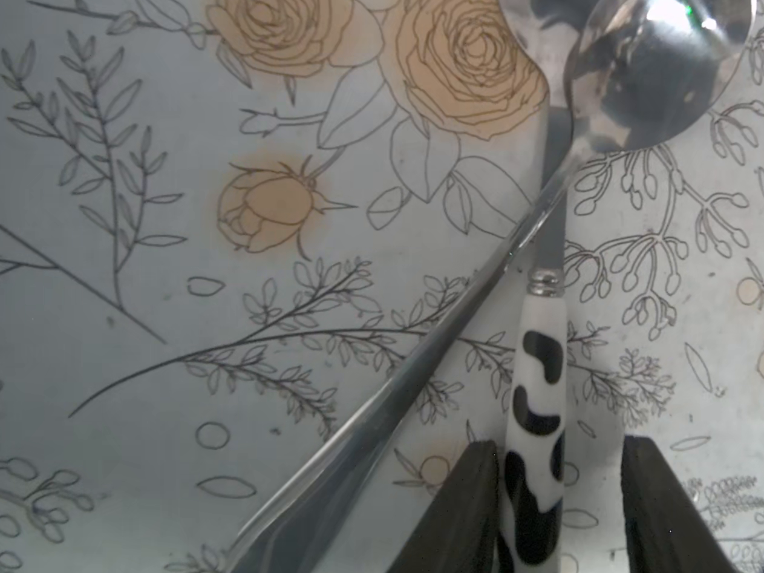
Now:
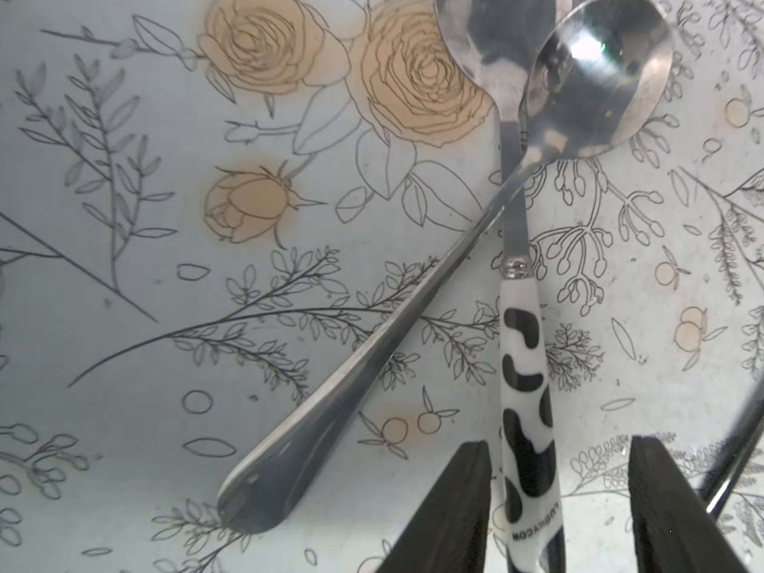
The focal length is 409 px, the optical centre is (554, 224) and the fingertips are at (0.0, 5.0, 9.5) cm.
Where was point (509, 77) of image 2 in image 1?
[563, 49]
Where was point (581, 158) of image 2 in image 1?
[648, 152]
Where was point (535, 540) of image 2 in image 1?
out of view
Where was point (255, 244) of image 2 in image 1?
[276, 254]
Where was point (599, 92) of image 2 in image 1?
[661, 66]
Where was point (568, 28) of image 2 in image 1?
out of view
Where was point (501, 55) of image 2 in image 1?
[559, 23]
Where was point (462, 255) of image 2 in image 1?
[498, 268]
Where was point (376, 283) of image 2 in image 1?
[414, 300]
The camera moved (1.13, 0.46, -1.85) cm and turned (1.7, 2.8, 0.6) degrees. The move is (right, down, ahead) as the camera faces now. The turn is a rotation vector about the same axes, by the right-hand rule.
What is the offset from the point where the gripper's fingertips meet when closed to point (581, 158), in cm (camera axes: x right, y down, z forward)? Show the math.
In image 1: (648, 152)
Lens distortion: small
Without the rotation = (648, 152) rotated by (-1.7, -2.8, -0.6) degrees = (626, 164)
Disparity in x = 626 - 581 = 45 px
Pixels from centre = 626 - 554 = 72 px
Depth = (focal length × move right - pixels from centre × move ahead) / disparity = (409 × 1.13 - 72 × (-1.85)) / 45 = (462.17 - (-133.2)) / 45 = 595.37 / 45 = 13.2 cm
Right of the camera = (x - centre x) × depth / focal length = (581 - 554) × 13.2 / 409 = 0.9 cm
Down from the camera = (y - centre y) × depth / focal length = (158 - 224) × 13.2 / 409 = -2.1 cm
From the fingertips = (right, down, depth) - fingertips = (0.9, -2.1, 13.2) - (0.0, 5.0, 9.5) = (0.9, -7.1, 3.7) cm
Is that point where the fingertips would close? no
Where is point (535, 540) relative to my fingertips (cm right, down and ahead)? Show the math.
In image 1: out of view, so can't triangulate
Estimated depth ≈ 10.4 cm
Right of the camera ≈ -0.5 cm
Down from the camera ≈ 7.5 cm
From the fingertips = (right, down, depth) - fingertips = (-0.5, 7.5, 10.4) - (0.0, 5.0, 9.5) = (-0.5, 2.5, 0.9) cm
Is that point where the fingertips would close? no
